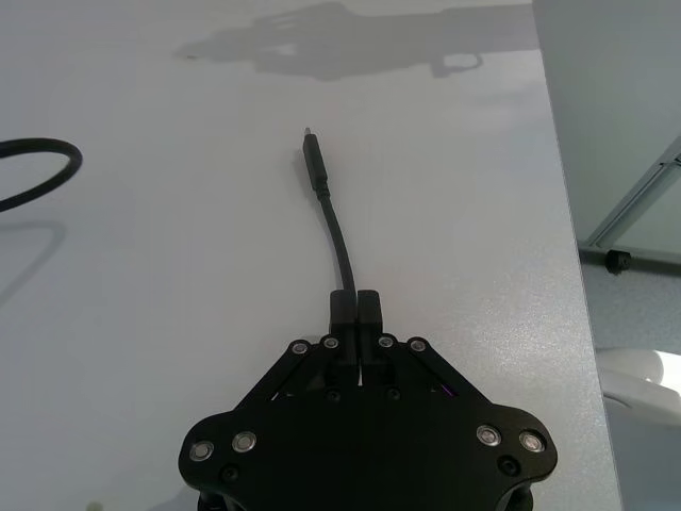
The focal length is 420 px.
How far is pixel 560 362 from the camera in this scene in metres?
0.165

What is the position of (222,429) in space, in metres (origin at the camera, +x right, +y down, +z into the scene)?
(-0.030, 0.045, 0.108)

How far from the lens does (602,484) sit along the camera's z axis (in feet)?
0.463

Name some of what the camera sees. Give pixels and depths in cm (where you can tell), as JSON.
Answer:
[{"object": "cord", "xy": [334, 229]}, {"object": "plug", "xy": [313, 171], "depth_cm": 21.4}]

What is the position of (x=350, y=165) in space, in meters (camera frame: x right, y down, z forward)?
(0.006, -0.049, 0.227)

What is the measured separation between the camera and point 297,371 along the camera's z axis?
14.3 centimetres

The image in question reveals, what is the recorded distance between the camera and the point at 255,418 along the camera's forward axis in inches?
4.36

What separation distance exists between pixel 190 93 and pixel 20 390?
18.8cm

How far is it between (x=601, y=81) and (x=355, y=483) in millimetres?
848

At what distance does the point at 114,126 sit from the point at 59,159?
0.117 ft

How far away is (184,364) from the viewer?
0.166 m

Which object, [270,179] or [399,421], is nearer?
[399,421]

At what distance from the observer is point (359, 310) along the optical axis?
167 mm

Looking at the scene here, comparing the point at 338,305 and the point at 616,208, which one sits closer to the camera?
the point at 338,305

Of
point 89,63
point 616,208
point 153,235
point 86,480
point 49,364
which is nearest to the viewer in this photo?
point 86,480

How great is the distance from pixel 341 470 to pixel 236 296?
0.103 metres

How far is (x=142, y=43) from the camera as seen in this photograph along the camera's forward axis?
29.5 cm

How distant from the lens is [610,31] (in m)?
0.654
